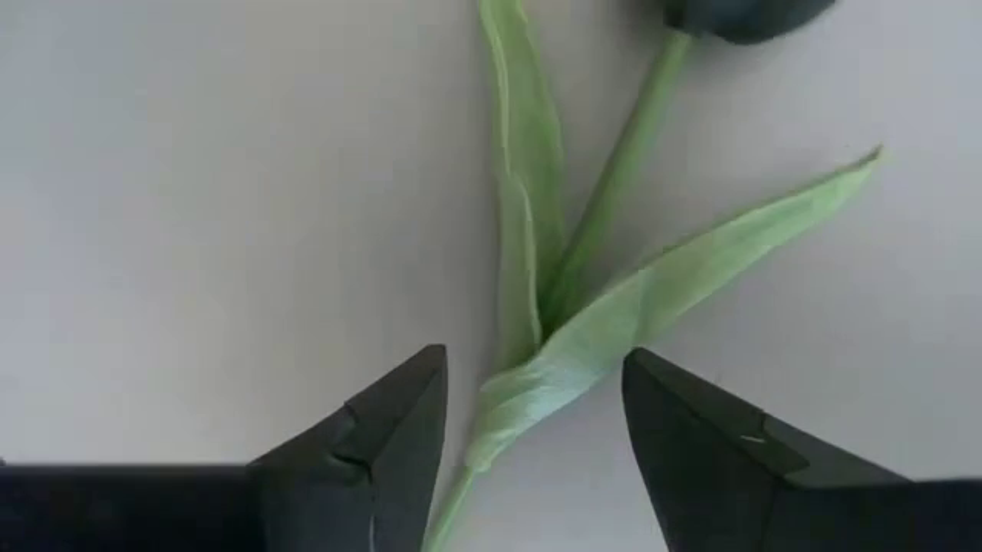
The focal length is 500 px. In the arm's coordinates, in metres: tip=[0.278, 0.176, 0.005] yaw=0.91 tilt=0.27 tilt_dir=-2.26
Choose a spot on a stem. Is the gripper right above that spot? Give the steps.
Stem: at (566, 285)
Where the gripper would land: (543, 356)
Error right in the picture ≈ 0.004 m
Error up in the picture ≈ 0.014 m
Picture right, in the arm's axes = (cos(yaw), sin(yaw)) = (cos(0.91), sin(0.91)) = (0.614, 0.790)
Picture up, in the arm's axes = (-sin(yaw), cos(yaw)) = (-0.790, 0.614)
Move = error right × picture right + error up × picture up = 0.004 × (0.614, 0.790) + 0.014 × (-0.790, 0.614) = (-0.009, 0.012) m
New position = tip + move = (0.278, 0.176) + (-0.009, 0.012) = (0.269, 0.188) m
Length of the move = √((-0.009)² + 0.012²) = 0.015 m
Lined up (within 0.02 m)? 0.015 < 0.02, so yes
